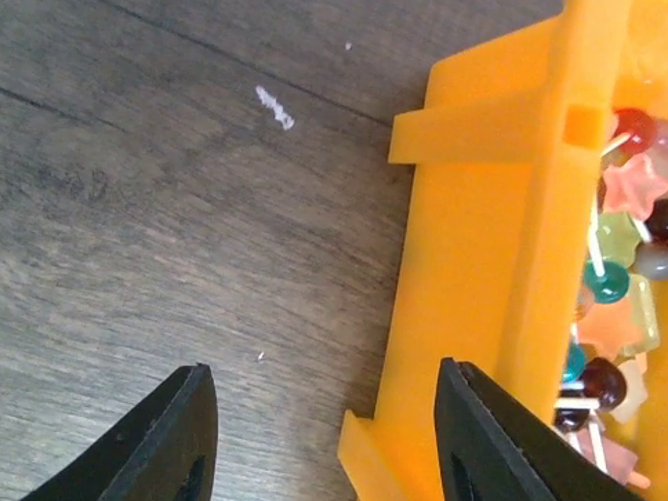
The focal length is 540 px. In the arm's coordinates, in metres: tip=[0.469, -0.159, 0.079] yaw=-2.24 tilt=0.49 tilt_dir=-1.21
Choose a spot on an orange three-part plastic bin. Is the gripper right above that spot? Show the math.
Orange three-part plastic bin: at (654, 33)
Going straight down, the gripper lands at: (268, 312)
Gap right in the image ≈ 0.071 m
Gap up in the image ≈ 0.069 m
Image right, in the arm's axes = (cos(yaw), sin(yaw)) = (cos(-2.24), sin(-2.24)) = (-0.620, -0.784)
Image up, in the arm's axes = (-sin(yaw), cos(yaw)) = (0.784, -0.620)
Move = gap right · image right + gap up · image up = 0.071 · (-0.620, -0.784) + 0.069 · (0.784, -0.620) = (0.010, -0.098) m
Target = tip + move = (0.469, -0.159) + (0.010, -0.098) = (0.479, -0.257) m
Distance to move = √(0.010² + (-0.098)²) = 0.099 m
Lined up (within 0.02 m)? 0.099 ≥ 0.02, so no
